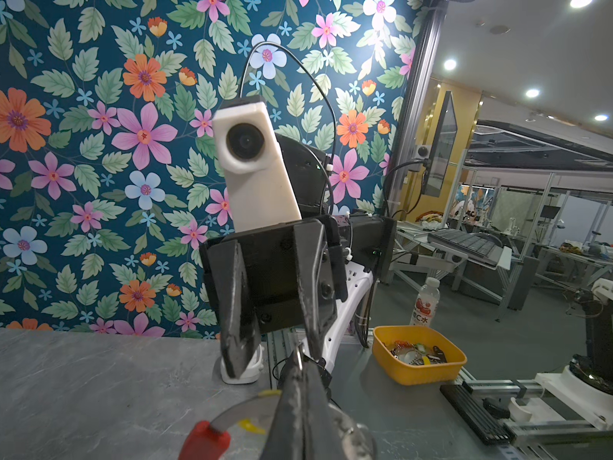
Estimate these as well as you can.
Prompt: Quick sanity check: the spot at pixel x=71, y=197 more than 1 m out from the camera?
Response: No.

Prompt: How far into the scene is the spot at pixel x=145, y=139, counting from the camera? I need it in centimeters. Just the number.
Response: 60.7

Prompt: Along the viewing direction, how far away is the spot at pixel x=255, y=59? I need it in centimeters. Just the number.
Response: 60.9

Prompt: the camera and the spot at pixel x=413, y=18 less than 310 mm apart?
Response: No.

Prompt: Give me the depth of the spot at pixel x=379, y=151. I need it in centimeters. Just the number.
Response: 72.0

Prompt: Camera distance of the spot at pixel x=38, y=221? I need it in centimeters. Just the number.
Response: 60.1

